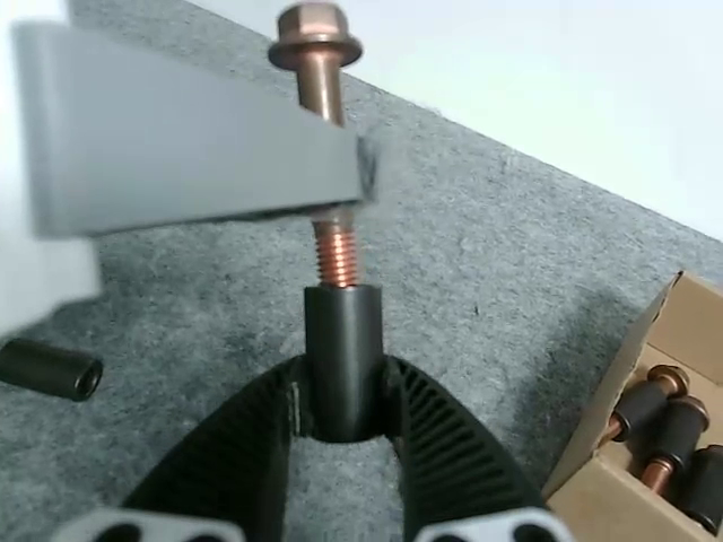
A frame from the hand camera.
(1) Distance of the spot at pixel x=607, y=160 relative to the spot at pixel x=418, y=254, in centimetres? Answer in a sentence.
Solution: The spot at pixel x=418, y=254 and the spot at pixel x=607, y=160 are 21.5 cm apart.
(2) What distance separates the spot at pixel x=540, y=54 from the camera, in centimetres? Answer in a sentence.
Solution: The estimated depth of the spot at pixel x=540, y=54 from the camera is 41.0 cm.
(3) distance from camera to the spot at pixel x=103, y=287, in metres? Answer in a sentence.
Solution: Along the camera's viewing axis, the spot at pixel x=103, y=287 is 0.246 m out.
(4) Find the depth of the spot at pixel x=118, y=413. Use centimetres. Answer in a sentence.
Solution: The distance from the camera to the spot at pixel x=118, y=413 is 20.1 cm.
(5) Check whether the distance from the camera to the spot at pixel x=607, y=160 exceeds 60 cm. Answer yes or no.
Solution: No.
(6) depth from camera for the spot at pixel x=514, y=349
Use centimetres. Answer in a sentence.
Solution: In camera coordinates, the spot at pixel x=514, y=349 has a depth of 27.5 cm.
